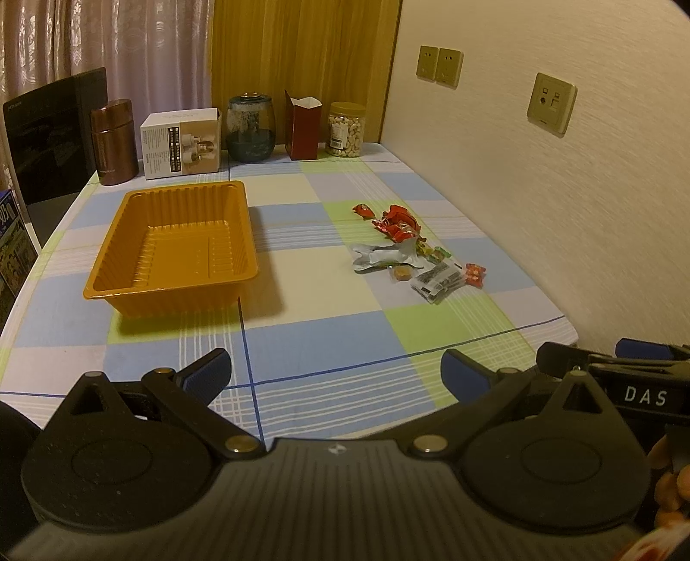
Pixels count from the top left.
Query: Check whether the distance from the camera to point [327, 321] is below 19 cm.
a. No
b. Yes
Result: a.
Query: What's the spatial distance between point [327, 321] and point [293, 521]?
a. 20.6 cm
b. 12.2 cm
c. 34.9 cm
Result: c.
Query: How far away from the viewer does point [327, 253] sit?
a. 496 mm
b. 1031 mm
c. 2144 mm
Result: a.
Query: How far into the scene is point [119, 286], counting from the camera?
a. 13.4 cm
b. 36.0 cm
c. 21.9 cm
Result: b.
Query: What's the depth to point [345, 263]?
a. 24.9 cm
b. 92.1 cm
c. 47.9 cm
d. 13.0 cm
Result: c.
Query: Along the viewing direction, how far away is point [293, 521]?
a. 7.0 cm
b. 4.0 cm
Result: b.
